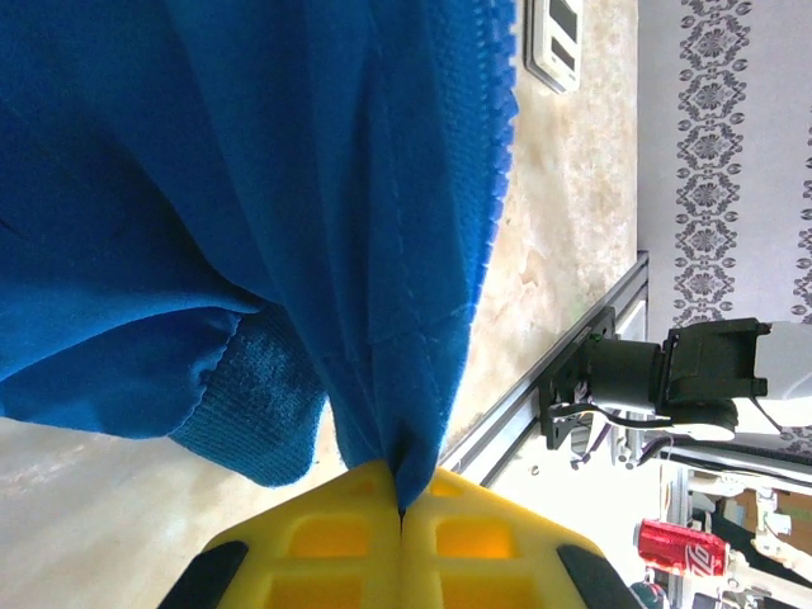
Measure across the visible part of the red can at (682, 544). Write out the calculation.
True span ≈ 7.1 cm
Edges: (676, 575), (686, 527)
Apparent span = sqrt((686 - 676)^2 + (575 - 527)^2) = 49 px
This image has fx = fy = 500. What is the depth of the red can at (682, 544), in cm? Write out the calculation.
Depth = focal length * true span / apparent span = 500 * 7.1 / 49 = 72.4 cm
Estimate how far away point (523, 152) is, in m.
0.338
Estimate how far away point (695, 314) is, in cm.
68.1
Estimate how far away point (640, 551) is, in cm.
74.3
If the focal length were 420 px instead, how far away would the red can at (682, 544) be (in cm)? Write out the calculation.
Depth = focal length * true span / apparent span = 420 * 7.1 / 49 = 60.9 cm
